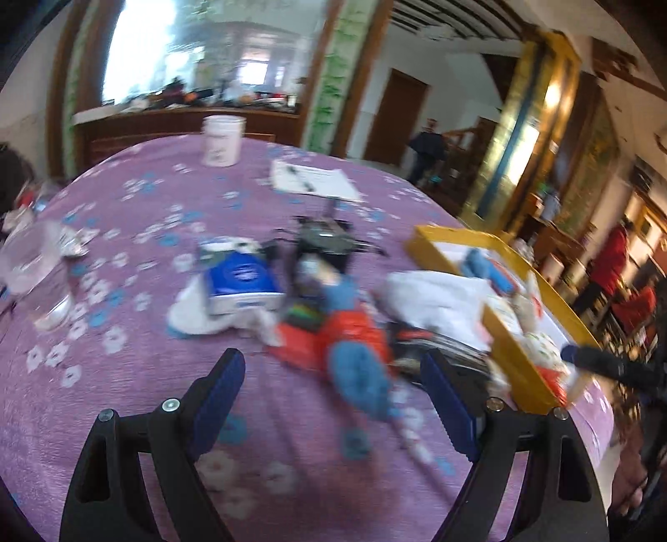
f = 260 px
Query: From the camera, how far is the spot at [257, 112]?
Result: About 961 mm from the camera.
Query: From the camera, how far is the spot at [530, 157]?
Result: About 1436 mm from the camera.
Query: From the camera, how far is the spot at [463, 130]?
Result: About 2665 mm from the camera.
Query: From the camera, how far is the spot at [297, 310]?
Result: About 183 mm from the camera.
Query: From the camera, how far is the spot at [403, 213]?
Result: About 513 mm from the camera.
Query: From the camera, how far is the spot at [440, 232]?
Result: About 380 mm from the camera.
